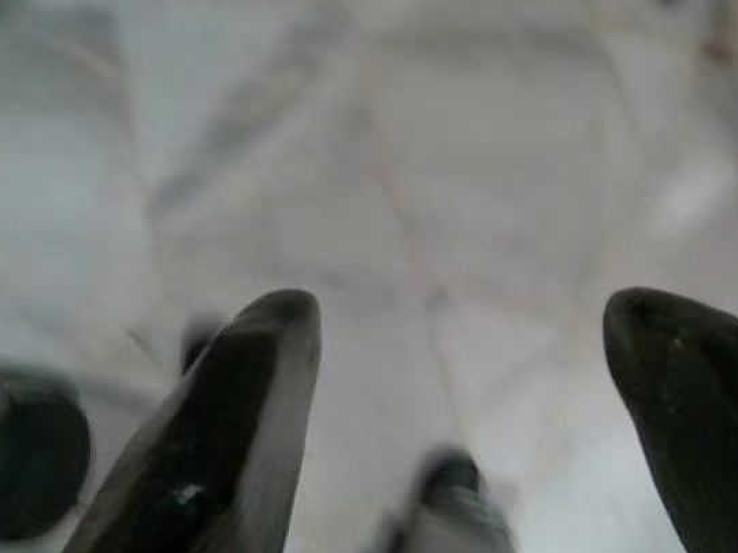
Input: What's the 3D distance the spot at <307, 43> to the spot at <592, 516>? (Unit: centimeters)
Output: about 71 cm
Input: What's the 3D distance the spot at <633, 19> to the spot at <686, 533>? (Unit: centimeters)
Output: about 89 cm
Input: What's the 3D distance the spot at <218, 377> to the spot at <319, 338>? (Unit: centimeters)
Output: about 4 cm
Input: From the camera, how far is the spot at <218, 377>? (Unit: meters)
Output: about 0.07 m
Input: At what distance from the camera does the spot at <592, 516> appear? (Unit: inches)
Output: about 24 in
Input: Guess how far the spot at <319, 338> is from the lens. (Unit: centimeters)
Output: about 10 cm
